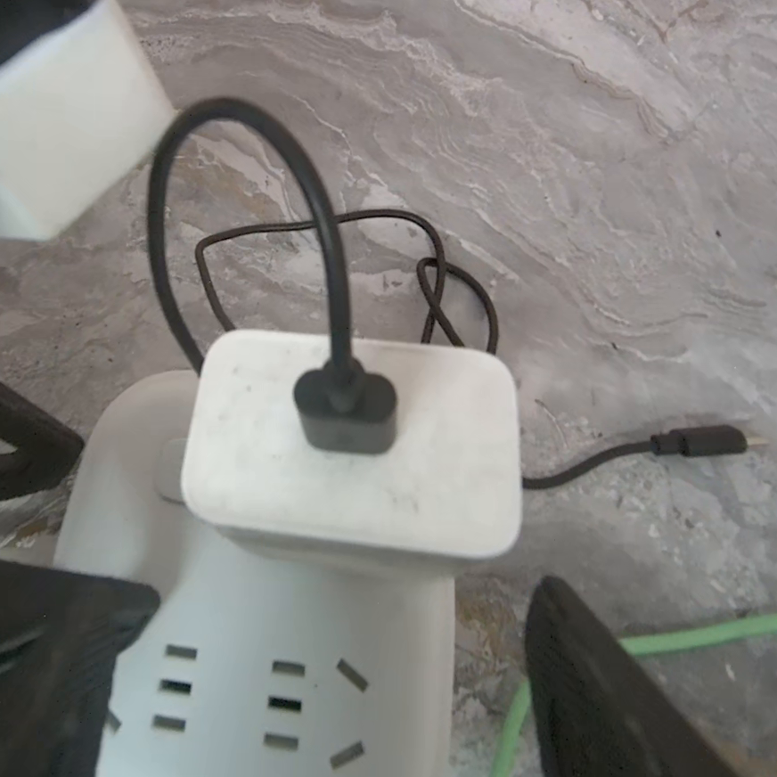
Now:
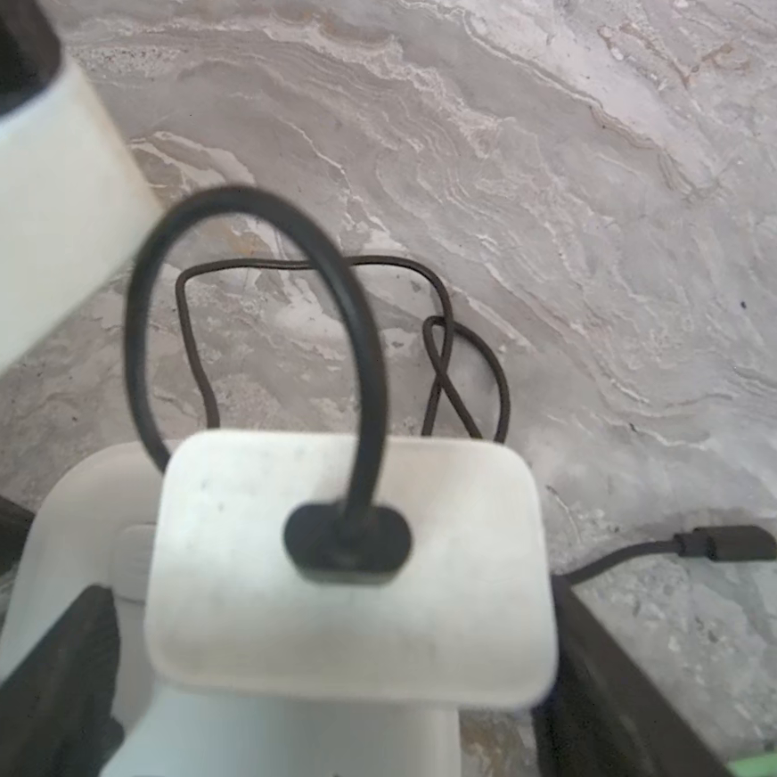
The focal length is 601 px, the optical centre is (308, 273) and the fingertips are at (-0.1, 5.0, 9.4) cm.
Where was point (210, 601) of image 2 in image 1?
[236, 459]
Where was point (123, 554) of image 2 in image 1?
[165, 463]
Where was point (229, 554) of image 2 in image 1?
[253, 425]
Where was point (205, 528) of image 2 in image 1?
[234, 404]
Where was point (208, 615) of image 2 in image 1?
[233, 469]
